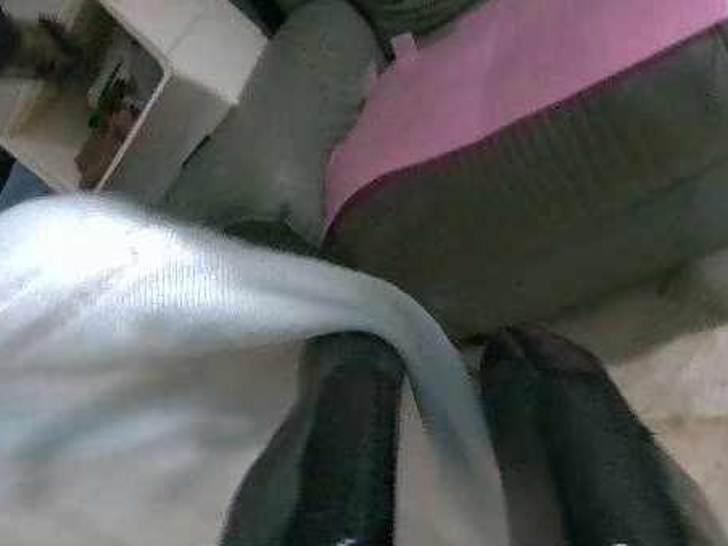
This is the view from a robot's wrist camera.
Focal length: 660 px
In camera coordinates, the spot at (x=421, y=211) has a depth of 87 cm.
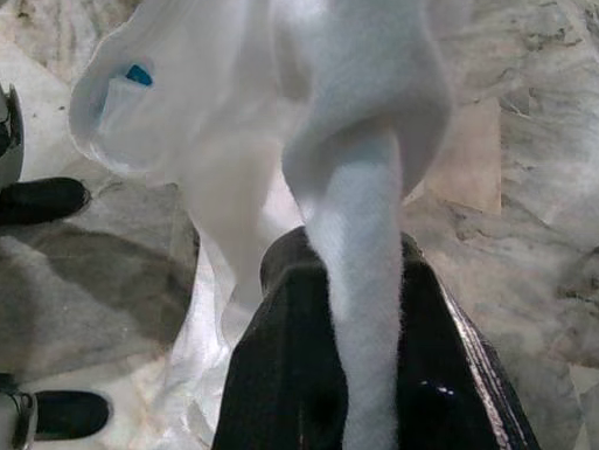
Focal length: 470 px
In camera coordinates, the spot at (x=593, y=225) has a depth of 111 cm.
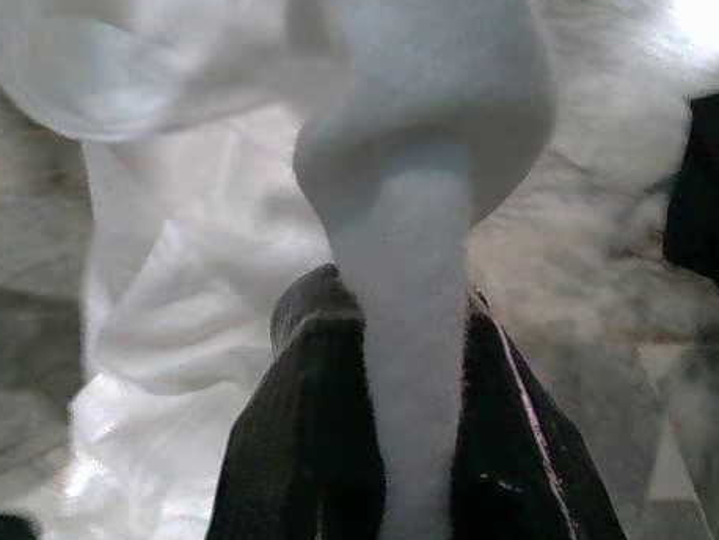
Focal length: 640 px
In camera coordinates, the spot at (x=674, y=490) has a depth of 97 cm.
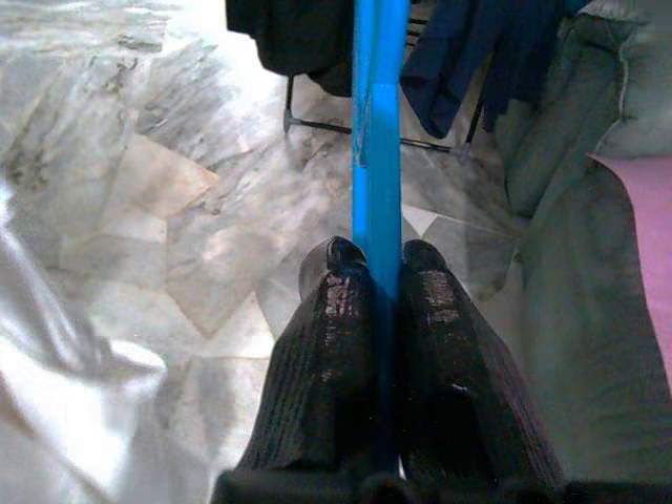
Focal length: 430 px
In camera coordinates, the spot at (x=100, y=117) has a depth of 126 cm.
